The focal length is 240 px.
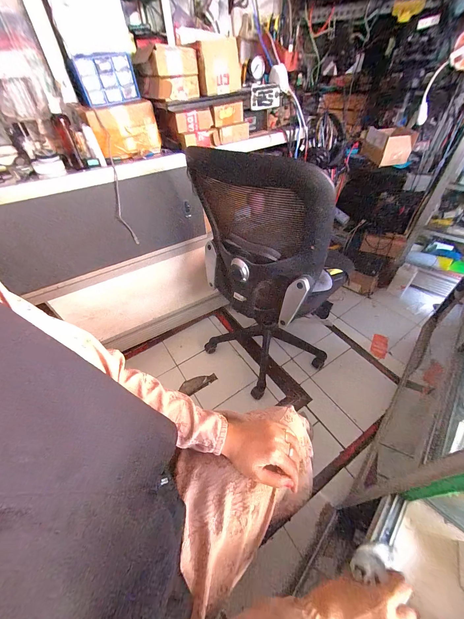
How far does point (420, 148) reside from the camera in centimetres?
106.2

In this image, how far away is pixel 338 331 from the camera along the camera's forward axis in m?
1.35

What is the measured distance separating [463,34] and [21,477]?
1504mm

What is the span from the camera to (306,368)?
1.18 m

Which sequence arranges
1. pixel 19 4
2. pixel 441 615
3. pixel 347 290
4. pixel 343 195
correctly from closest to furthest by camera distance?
pixel 441 615, pixel 19 4, pixel 343 195, pixel 347 290

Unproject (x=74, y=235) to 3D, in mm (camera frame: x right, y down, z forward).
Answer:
(-556, -260, 839)

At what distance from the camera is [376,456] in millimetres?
902

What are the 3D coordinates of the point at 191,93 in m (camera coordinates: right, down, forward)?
(-0.135, -0.722, 0.794)

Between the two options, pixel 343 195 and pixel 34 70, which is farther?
pixel 343 195

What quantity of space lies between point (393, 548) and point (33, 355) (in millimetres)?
568

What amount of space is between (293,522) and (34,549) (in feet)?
3.01

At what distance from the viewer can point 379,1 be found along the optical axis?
0.88 meters

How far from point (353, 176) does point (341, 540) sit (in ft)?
5.00

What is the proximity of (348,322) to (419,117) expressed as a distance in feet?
3.16

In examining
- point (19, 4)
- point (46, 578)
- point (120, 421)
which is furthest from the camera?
point (19, 4)

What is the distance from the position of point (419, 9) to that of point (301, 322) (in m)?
1.32

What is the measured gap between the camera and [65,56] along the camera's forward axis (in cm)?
69.1

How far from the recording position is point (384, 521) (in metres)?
0.41

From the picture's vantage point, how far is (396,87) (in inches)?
39.71

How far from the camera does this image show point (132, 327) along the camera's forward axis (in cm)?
119.2

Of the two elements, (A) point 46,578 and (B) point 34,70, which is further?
(B) point 34,70

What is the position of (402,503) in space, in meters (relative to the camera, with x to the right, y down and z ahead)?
(0.302, 0.343, 0.421)

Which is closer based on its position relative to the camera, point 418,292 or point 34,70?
point 34,70
